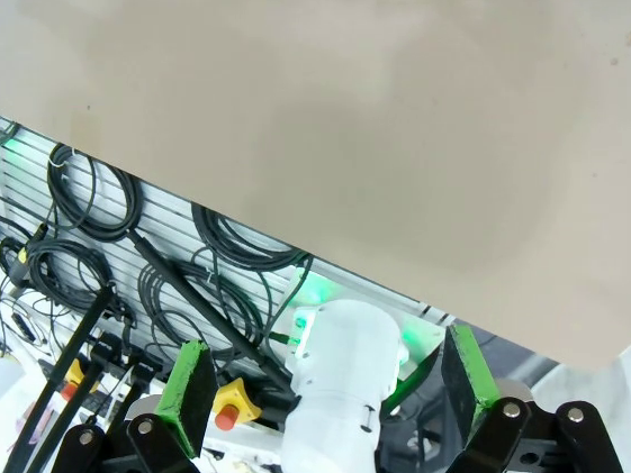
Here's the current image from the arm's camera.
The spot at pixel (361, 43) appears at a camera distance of 251 millimetres.
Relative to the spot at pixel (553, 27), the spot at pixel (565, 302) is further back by 117 millimetres.
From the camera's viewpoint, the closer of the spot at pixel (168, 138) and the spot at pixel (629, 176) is the spot at pixel (629, 176).
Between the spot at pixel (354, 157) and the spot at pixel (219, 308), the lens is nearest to the spot at pixel (354, 157).
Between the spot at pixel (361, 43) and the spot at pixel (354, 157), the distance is 86 millimetres.
